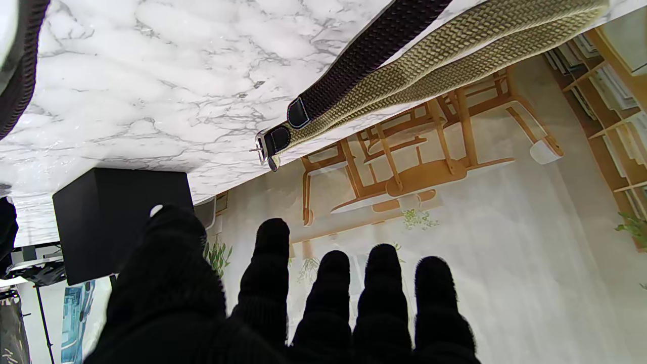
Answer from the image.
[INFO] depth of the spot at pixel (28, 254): 126 cm.
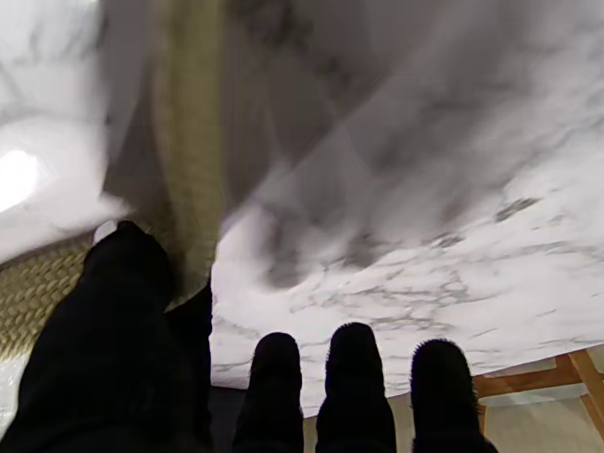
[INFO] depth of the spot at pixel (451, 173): 13 cm.
